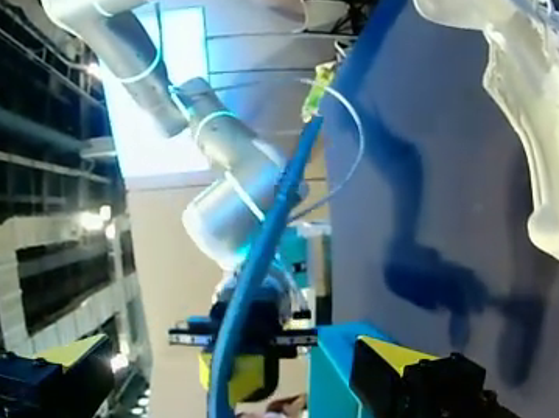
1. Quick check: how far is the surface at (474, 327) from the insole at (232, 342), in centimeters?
Looks like 33.6 cm.
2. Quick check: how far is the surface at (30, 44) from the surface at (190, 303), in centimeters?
Looks like 500.9 cm.
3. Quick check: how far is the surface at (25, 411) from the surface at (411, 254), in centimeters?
Looks like 56.2 cm.
